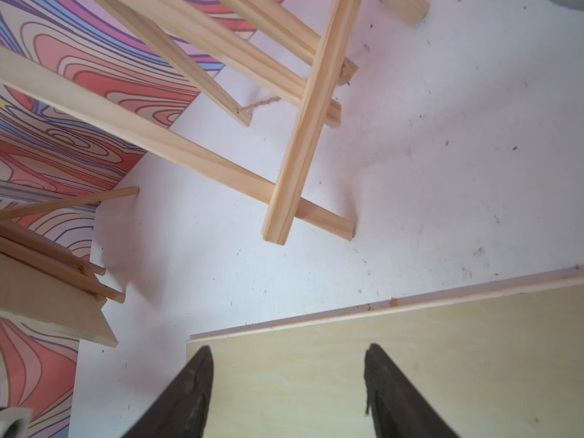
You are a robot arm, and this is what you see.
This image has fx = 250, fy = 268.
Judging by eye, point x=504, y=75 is 171 millimeters from the camera.
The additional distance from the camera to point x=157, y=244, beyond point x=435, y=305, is 291 millimeters.
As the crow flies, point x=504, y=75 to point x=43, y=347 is 990 millimeters.
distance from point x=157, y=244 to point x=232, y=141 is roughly 242 millimeters
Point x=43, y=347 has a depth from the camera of 624 millimeters.
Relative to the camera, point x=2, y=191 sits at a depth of 640 millimeters.
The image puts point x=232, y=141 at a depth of 366 millimeters.
